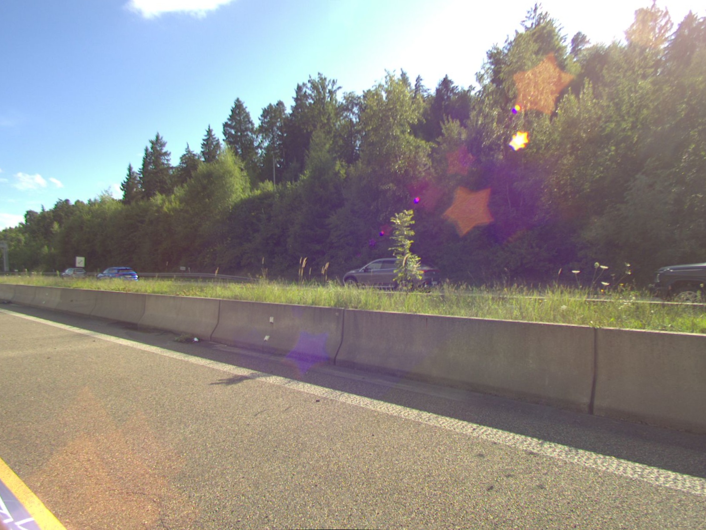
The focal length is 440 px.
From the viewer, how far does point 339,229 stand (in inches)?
1441

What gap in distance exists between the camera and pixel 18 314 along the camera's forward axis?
15.2 m

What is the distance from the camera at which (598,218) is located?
980 inches

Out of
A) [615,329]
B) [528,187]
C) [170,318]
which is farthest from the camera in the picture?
[528,187]

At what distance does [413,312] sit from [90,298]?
12160 millimetres

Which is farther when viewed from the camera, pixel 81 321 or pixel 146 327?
pixel 81 321

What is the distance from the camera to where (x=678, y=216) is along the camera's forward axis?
2364 centimetres

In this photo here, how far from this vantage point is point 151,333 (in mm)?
10578

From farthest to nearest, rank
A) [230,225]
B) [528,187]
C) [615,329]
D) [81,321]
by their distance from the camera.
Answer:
[230,225] → [528,187] → [81,321] → [615,329]

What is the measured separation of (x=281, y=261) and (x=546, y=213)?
2305cm

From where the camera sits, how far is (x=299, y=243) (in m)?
38.9

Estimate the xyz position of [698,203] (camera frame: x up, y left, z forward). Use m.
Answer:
(2.85, -16.49, 21.62)

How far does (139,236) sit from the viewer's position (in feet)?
195

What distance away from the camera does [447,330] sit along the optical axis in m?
5.70

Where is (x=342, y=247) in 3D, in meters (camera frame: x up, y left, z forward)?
(1.44, 0.94, 37.07)

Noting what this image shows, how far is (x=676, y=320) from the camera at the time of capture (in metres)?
4.69

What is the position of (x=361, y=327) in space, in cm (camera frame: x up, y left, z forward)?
(-92, -12, 662)

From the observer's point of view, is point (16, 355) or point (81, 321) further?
point (81, 321)

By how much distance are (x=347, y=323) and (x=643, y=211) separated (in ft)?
60.2

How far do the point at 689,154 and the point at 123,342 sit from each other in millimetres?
25413

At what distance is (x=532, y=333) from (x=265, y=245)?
38633 millimetres

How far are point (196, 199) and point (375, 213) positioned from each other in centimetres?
2378

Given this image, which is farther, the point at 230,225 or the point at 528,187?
the point at 230,225
